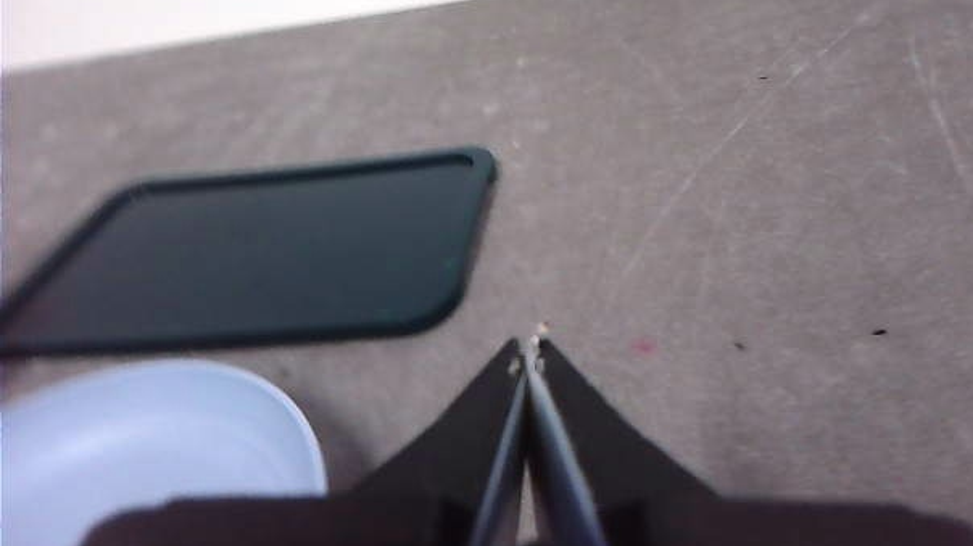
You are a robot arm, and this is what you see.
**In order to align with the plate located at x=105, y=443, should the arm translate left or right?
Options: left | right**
left

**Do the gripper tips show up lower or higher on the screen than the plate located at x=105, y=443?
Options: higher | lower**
higher

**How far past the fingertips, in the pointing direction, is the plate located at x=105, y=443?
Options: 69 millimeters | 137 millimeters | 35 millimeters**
137 millimeters

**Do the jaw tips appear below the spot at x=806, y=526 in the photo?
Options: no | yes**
no

